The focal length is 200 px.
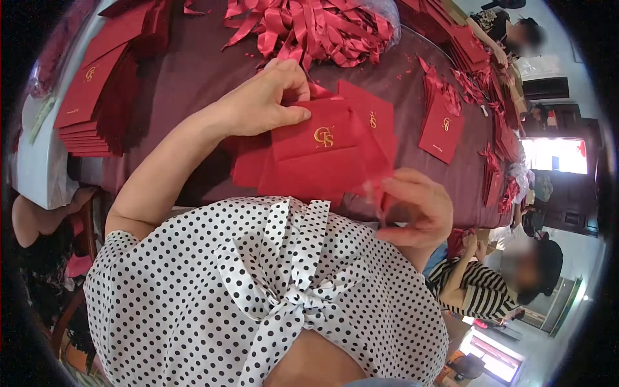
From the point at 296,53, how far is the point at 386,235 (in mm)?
288

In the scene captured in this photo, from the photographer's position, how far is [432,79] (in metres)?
0.350

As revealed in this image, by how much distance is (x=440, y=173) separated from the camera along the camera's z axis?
414 mm

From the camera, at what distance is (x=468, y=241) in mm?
624

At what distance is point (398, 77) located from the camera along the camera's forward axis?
35.4 cm

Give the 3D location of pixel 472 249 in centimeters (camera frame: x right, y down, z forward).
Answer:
(69.9, 24.1, 60.3)

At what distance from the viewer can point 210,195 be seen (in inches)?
10.02

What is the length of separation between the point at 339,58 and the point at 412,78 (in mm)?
214

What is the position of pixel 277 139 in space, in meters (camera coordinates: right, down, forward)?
(-0.039, -0.065, 0.231)

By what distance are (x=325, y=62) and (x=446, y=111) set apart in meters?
0.295

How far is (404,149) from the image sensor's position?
36.4 cm

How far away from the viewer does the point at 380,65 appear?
13.34 inches

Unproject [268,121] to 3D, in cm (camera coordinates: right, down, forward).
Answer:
(-3.9, -6.7, 17.5)

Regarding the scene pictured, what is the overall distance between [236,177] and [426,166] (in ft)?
1.292

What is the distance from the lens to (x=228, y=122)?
0.531ft

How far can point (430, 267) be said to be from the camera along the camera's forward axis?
759 millimetres
